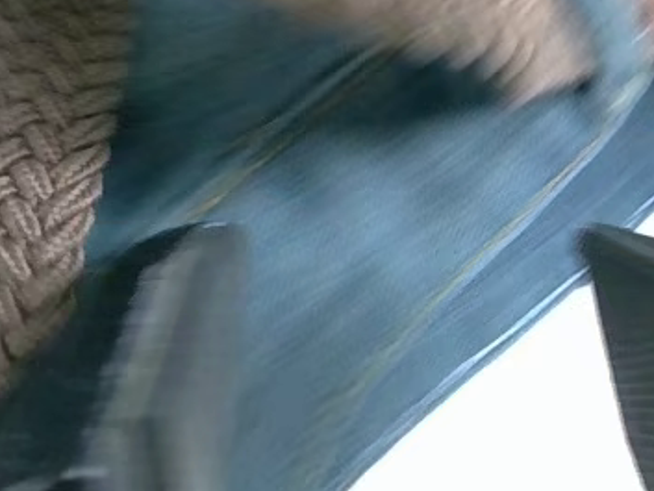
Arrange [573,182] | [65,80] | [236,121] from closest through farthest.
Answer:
[65,80] → [236,121] → [573,182]

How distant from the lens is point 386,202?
0.130m

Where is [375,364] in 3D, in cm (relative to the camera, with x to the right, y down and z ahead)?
(0.9, 2.1, 13.4)

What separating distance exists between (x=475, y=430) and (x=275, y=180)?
0.069 m

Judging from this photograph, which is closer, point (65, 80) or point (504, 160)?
point (65, 80)

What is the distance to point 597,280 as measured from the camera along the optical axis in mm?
96

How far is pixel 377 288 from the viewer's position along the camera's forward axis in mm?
131

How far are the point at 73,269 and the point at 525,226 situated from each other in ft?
0.293

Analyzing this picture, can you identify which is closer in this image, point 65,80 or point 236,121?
point 65,80

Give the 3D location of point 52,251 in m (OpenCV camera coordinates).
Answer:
(-0.032, 0.001, 0.088)

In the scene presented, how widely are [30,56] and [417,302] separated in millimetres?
78

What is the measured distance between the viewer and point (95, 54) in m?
0.094

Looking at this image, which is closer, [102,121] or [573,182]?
[102,121]

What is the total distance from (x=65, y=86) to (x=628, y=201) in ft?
0.383

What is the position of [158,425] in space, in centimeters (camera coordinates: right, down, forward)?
(-1.4, 1.5, 6.1)

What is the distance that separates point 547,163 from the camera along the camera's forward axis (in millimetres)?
143

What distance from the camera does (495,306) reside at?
5.76 inches

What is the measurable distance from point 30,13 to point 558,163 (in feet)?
0.328

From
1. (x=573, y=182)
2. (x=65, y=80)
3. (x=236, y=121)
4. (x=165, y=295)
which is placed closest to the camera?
(x=165, y=295)

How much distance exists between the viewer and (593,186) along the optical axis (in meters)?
0.149

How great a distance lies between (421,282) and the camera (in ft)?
0.445

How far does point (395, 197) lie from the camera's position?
0.131 metres

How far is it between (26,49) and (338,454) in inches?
3.35
